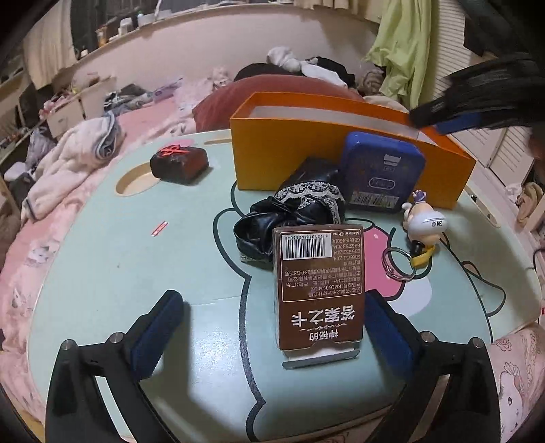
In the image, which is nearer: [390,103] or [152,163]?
[152,163]

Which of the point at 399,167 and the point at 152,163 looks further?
the point at 152,163

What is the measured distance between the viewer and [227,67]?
998mm

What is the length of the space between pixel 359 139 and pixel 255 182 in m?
0.094

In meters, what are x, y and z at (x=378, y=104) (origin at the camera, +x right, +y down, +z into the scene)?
(0.479, -0.573, 0.728)

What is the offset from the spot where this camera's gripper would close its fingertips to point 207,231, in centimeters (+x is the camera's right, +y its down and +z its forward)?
(-4.8, -3.5, 2.2)

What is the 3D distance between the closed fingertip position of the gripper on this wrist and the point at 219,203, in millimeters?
86

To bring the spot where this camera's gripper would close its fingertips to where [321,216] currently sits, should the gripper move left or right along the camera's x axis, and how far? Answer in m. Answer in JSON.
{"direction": "right", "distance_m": 0.027}

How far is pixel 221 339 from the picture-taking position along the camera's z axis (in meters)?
0.099

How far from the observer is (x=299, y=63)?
0.821 m

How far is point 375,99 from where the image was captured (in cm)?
72.7

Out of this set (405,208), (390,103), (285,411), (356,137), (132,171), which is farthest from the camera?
(390,103)

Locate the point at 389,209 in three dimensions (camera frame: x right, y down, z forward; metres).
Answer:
(0.102, -0.019, 0.163)

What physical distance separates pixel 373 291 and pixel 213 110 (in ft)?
1.184

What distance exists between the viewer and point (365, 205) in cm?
16.2

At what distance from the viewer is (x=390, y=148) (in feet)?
0.393

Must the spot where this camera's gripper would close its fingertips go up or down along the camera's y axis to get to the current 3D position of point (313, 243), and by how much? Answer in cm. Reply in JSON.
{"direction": "up", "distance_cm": 3.0}

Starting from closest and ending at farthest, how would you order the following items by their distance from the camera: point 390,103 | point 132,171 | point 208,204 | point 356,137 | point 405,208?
point 356,137 → point 405,208 → point 208,204 → point 132,171 → point 390,103

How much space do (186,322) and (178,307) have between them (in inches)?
0.44

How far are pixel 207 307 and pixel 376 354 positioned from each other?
0.100m

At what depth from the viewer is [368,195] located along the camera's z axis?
0.152m

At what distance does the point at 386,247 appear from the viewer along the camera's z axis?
0.143 meters

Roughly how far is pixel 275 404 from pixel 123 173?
11.70 inches

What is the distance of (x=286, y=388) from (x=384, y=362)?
0.181ft

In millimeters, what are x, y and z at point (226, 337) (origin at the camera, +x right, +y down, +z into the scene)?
(-25, 57, 100)

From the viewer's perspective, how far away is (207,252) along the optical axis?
13.9cm
